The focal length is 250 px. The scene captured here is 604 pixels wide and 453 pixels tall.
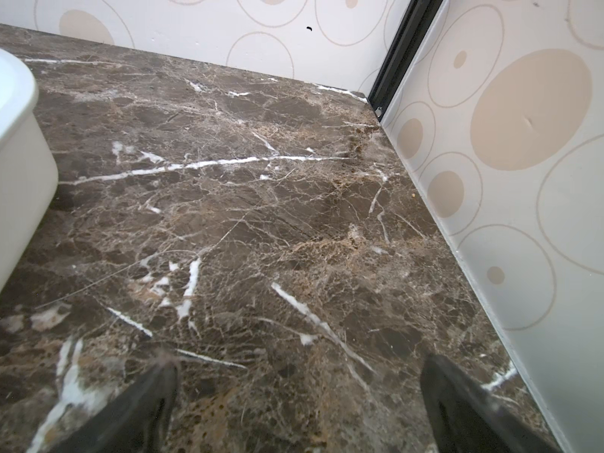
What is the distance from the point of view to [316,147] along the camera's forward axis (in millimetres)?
289

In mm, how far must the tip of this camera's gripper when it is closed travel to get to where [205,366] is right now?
77

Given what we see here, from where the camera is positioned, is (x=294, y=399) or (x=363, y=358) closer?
(x=294, y=399)

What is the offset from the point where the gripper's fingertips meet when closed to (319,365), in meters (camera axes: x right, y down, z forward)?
(0.010, 0.031, 0.063)

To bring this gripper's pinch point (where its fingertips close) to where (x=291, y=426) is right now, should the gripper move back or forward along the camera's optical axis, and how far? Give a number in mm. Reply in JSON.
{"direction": "forward", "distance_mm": 42}

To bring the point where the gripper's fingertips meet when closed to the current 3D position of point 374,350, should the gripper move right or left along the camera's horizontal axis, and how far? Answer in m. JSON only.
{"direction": "right", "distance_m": 0.048}

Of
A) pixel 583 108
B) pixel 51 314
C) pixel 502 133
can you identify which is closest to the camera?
pixel 51 314

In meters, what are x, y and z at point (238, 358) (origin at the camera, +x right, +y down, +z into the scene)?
(-0.037, 0.072, 0.150)

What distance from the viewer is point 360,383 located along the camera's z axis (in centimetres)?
15.9

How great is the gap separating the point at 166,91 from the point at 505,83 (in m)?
0.364

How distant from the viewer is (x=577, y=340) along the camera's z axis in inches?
8.39

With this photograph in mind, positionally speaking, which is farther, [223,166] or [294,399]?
[223,166]

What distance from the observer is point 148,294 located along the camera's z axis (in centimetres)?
15.7

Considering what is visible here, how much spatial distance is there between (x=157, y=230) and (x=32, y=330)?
0.078m

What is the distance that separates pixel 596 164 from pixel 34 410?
390 mm

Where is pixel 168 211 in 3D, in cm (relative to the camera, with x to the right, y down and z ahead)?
(-10.2, -1.1, 19.3)

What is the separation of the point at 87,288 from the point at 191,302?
0.193 ft

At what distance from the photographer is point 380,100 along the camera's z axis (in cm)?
44.0

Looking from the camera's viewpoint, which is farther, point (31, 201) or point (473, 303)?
point (473, 303)

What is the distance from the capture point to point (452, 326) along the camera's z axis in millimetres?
199

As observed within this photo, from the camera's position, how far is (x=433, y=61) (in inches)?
14.09

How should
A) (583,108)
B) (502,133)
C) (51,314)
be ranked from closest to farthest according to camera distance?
(51,314) → (583,108) → (502,133)

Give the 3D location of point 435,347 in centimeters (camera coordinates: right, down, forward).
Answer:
(9.7, 8.2, 18.5)

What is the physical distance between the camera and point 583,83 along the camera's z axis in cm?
21.1

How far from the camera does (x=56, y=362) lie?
0.128 m

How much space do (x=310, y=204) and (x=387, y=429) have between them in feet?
0.532

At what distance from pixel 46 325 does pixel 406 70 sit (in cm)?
49.3
